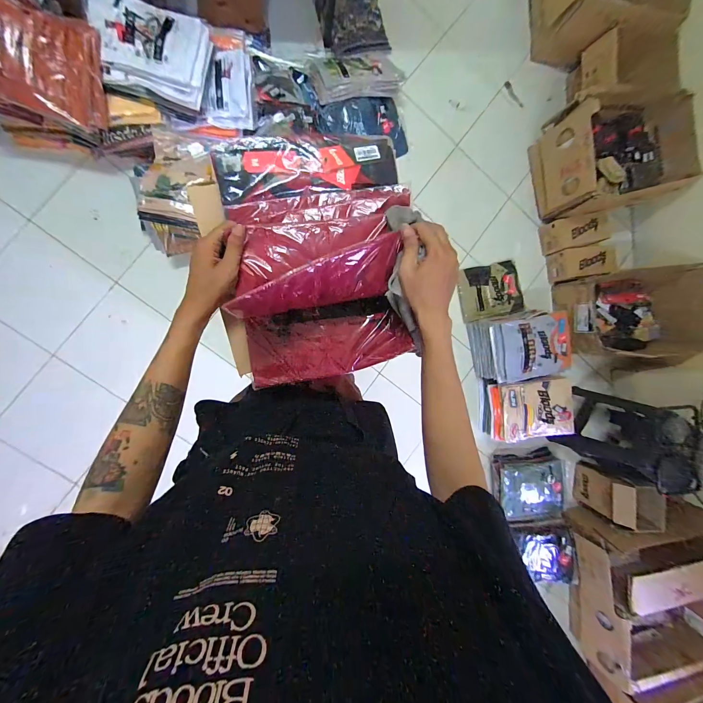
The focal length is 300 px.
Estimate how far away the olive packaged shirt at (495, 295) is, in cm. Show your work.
Edge pixels: (458, 298), (520, 286)
Actual span ≈ 34.0 cm
Apparent span = √((520 - 458)² + (298 - 286)²) = 63 px
Depth = focal length · actual span / apparent span = 300 · 34.0 / 63 = 161.9 cm
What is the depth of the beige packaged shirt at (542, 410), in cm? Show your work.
Edge pixels: (503, 410), (573, 410)
Actual span ≈ 34.6 cm
Apparent span = 573 - 503 = 70 px
Depth = focal length · actual span / apparent span = 300 · 34.6 / 70 = 148.3 cm
